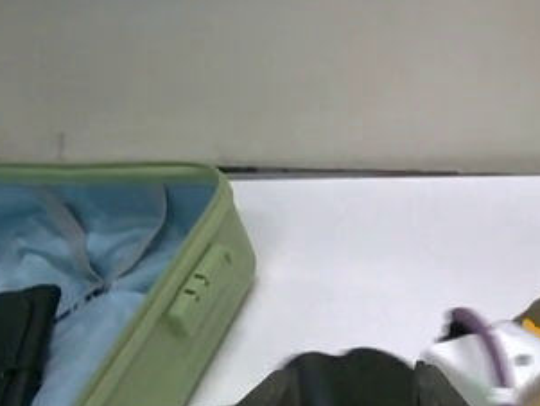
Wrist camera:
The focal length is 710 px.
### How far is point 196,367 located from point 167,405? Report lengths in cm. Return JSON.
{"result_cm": 4.5}

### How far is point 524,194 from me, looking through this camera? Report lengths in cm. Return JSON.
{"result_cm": 67.9}

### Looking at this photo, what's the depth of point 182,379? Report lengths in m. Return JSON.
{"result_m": 0.579}

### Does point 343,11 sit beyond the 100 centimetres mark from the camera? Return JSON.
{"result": false}

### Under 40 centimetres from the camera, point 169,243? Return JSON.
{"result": false}

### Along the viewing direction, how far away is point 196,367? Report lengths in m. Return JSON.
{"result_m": 0.597}

